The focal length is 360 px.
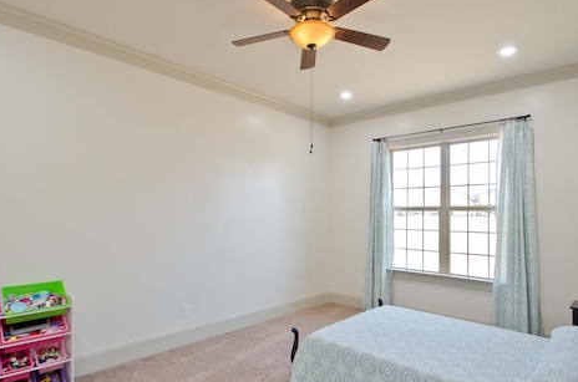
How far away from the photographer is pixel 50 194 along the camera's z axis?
9.37ft

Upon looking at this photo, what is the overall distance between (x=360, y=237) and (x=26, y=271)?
3.92m

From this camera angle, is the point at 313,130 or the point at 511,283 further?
the point at 313,130

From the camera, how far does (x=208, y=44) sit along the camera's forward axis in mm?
3189

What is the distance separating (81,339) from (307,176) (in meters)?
3.34

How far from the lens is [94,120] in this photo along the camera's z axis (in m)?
3.12

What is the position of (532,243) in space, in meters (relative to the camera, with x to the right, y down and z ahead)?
(2.50, 0.54, 3.73)

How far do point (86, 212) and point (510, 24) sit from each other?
3.74m

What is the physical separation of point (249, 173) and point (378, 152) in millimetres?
1832

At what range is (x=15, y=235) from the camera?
8.79 ft

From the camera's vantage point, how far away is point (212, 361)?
10.7ft

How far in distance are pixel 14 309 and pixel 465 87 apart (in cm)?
480

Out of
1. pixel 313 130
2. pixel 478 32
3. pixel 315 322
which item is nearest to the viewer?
pixel 478 32

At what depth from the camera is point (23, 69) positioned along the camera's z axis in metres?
2.77

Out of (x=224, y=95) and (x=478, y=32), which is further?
(x=224, y=95)

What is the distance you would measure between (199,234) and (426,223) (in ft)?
9.46

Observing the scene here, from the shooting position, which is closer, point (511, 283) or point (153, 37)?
point (153, 37)

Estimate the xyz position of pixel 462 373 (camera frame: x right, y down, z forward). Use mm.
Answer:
(984, 1039, 2035)

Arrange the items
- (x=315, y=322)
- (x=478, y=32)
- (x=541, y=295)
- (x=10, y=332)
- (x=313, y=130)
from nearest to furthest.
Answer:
(x=10, y=332) < (x=478, y=32) < (x=541, y=295) < (x=315, y=322) < (x=313, y=130)

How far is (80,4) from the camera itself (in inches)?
102

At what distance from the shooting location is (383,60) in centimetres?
349

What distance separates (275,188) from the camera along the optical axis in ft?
15.6

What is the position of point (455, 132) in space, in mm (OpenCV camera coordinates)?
(2017, -707, 4419)
